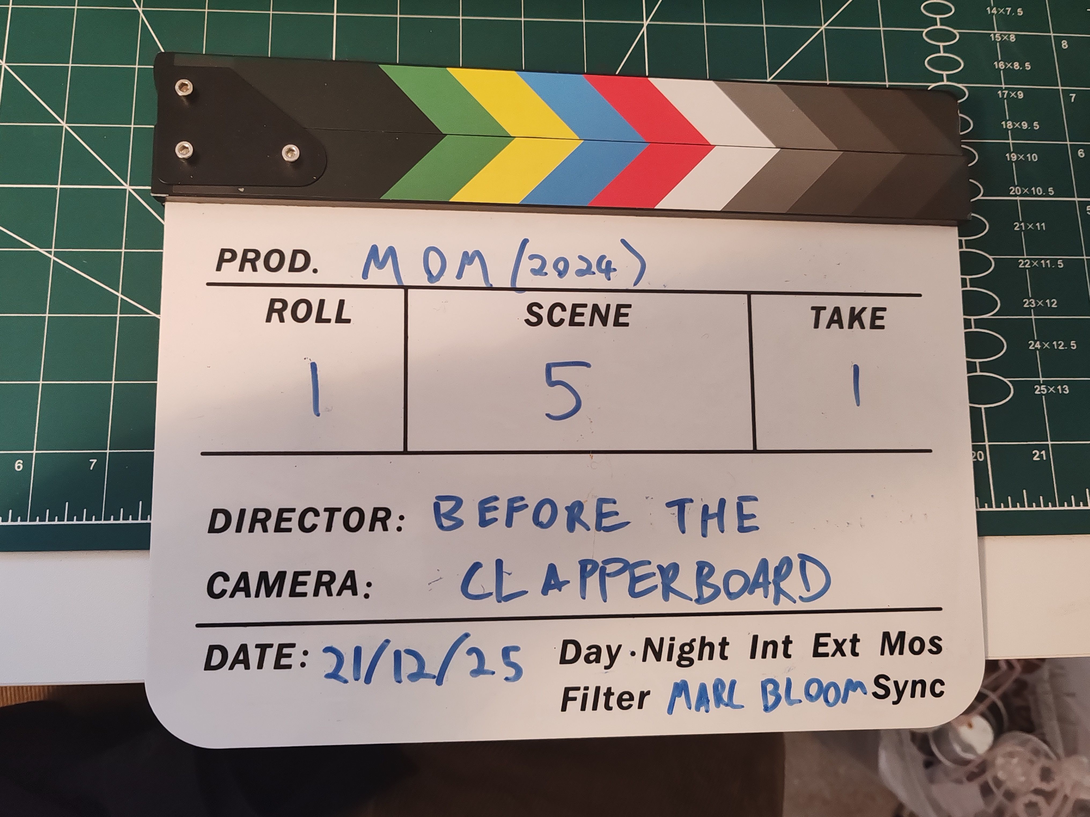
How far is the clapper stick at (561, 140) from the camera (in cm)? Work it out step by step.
Edges: (156, 124), (961, 150)
True size ≈ 30.8 cm
Apparent size = √((961 - 156)² + (150 - 124)²) = 805 px
Focal length ≈ 850 px
Depth = focal length × true size / apparent size = 850 × 30.8 / 805 = 32.5 cm
